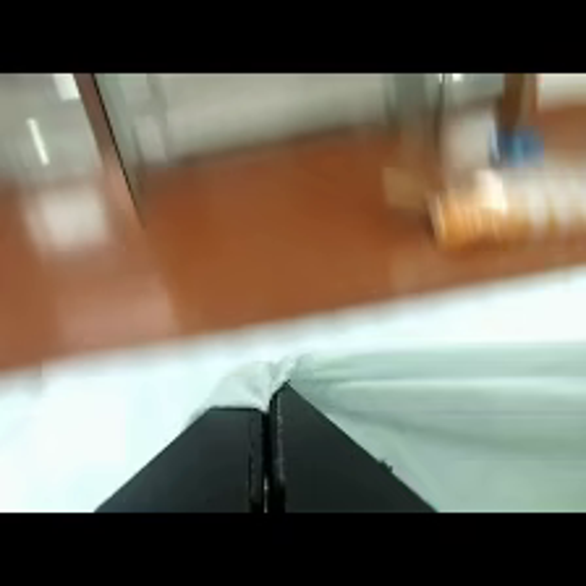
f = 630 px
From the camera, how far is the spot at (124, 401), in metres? The depth is 0.955 metres.
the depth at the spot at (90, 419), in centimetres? 93.9 centimetres, roughly.
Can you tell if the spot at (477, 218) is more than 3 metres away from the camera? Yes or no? no
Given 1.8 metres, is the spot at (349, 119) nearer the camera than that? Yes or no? no
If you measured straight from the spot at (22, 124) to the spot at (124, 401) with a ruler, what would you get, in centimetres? Somewhere around 140.9 centimetres.
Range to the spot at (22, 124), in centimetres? That's 201.6 centimetres.
